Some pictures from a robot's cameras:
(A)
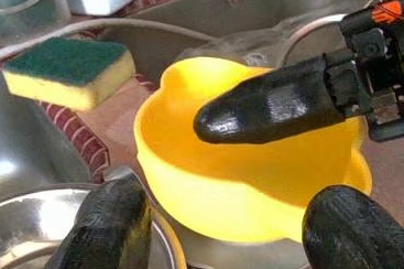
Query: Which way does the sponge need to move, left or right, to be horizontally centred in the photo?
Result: right
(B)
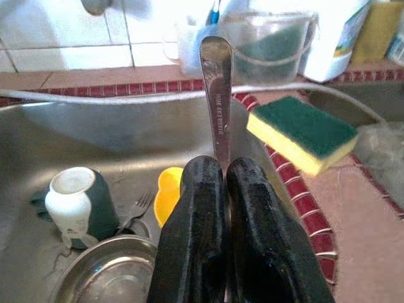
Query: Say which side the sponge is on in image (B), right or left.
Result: right
